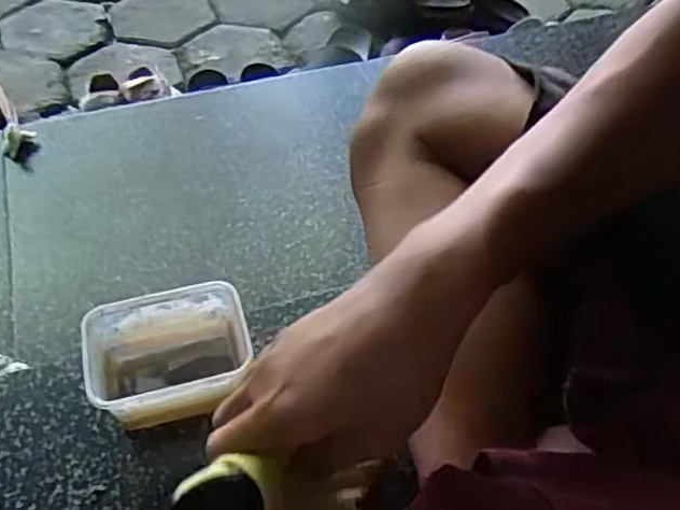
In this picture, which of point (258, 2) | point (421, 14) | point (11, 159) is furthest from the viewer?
point (258, 2)

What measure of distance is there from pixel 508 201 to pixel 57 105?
103.8 centimetres

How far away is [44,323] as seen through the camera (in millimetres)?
721

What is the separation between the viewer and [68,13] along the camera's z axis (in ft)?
4.488

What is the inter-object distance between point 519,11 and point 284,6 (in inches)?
18.45

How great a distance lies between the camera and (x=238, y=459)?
1.074ft

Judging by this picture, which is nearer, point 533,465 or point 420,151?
point 533,465

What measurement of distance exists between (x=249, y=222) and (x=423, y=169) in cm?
39.4

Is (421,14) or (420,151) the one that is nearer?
(420,151)

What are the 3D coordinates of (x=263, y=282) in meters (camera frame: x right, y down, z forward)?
(-0.084, 0.030, 0.764)

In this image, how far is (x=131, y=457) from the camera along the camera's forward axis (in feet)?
1.528

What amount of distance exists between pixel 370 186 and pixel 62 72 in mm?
964

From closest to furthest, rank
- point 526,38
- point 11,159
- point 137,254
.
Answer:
point 137,254 < point 11,159 < point 526,38

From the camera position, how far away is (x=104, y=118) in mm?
928

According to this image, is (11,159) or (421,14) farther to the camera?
(421,14)

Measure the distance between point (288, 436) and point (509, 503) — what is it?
0.101 meters

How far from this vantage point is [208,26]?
137.1cm

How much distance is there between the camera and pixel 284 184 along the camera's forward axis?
2.836 ft

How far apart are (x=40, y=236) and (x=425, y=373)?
0.621 metres

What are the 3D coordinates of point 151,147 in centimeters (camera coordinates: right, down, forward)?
(-24.2, -13.7, 89.1)

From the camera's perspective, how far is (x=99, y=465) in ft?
1.515

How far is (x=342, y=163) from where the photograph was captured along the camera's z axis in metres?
0.898

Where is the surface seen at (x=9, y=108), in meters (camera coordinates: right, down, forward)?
(-0.508, -0.225, 1.061)
